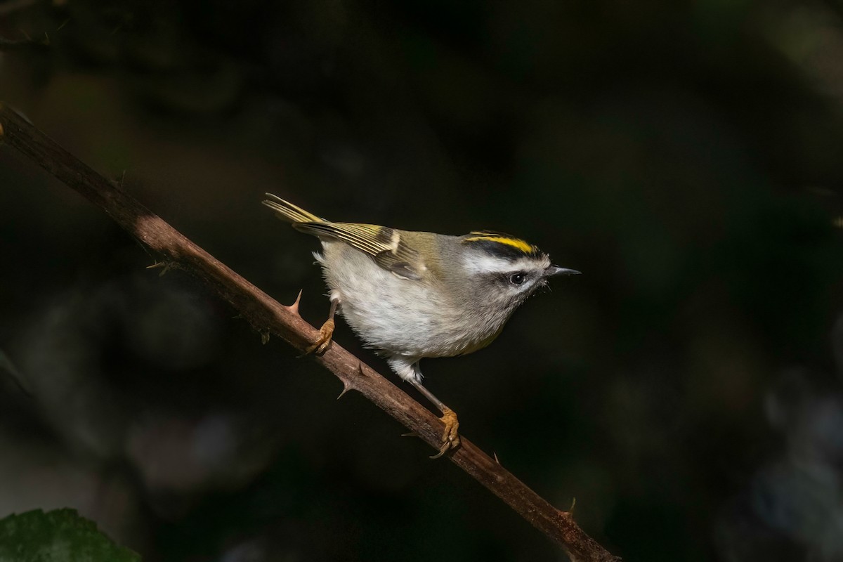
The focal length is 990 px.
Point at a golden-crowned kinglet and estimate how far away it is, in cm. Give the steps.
Position in the image: (420, 289)
Edge pixels: (263, 203), (577, 271)
Apparent span = √((577 − 263)² + (271 − 203)²) = 321 px
Actual span ≈ 8.9 cm
Depth = focal length × actual span ÷ apparent span = 990 × 8.9 ÷ 321 = 27.4 cm
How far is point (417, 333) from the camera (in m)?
0.269
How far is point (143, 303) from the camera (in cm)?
25.8
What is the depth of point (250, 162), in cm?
26.7
